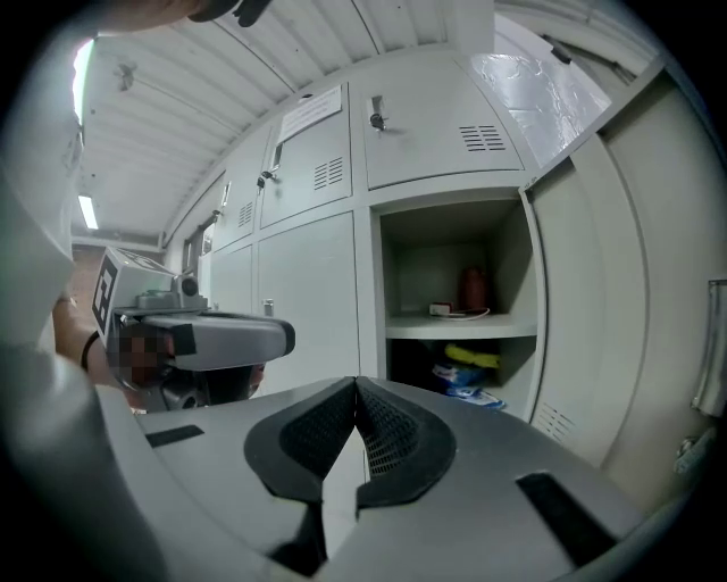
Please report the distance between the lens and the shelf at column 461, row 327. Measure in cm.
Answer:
The camera is 26.3cm from the shelf at column 461, row 327.
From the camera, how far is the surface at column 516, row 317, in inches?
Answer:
That's 12.6in.
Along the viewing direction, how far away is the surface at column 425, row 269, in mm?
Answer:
Close to 610mm.
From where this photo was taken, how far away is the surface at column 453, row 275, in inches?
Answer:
The camera is 22.4in from the surface at column 453, row 275.
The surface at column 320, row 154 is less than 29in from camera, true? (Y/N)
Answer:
Y.
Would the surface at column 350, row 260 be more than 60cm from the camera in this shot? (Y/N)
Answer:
N.
